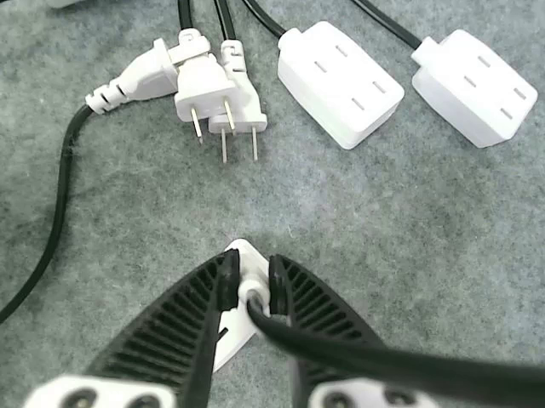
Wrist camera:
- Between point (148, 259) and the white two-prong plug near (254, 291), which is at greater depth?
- Ranking point (148, 259) and the white two-prong plug near (254, 291) by depth, the farther comes out as point (148, 259).
